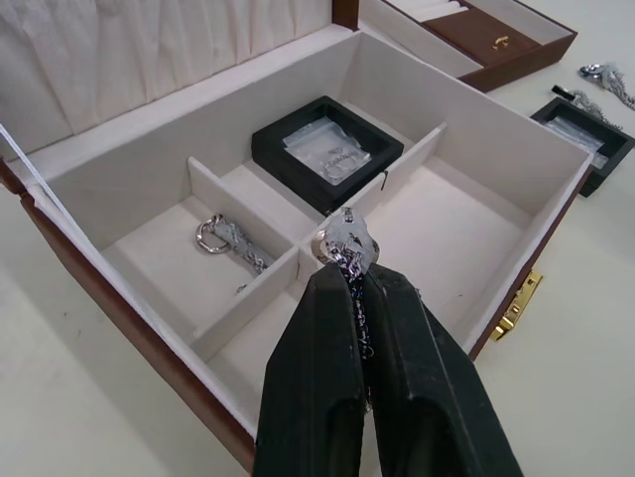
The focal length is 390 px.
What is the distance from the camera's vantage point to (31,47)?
14.9cm

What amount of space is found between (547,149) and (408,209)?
0.083m

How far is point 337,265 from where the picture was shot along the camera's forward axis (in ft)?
0.305

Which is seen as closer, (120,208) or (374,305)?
(374,305)

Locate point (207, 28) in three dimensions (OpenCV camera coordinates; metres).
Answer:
(-0.055, -0.106, 0.199)

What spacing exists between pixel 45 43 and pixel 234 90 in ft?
0.263

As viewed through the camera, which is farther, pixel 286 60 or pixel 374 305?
pixel 286 60

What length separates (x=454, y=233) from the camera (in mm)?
230

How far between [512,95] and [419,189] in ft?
0.568

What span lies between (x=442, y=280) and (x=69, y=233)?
0.172 meters

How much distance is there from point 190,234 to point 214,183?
0.096 ft

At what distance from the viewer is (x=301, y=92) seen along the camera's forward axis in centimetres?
24.3

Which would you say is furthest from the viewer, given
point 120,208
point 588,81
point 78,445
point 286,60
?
point 588,81

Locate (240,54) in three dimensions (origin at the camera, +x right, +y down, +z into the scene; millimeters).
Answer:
(-43, -104, 222)

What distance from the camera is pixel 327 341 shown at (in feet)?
0.216

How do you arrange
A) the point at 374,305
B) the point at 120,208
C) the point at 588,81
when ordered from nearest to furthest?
the point at 374,305
the point at 120,208
the point at 588,81

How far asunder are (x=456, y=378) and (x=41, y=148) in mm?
185

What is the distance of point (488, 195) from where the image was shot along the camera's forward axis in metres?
0.254

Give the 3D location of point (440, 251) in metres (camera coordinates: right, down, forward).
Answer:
(0.069, 0.008, 0.220)

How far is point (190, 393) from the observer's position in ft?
0.400

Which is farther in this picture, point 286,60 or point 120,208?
point 286,60

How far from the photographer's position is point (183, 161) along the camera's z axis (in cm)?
19.6

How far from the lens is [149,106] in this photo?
0.191 meters
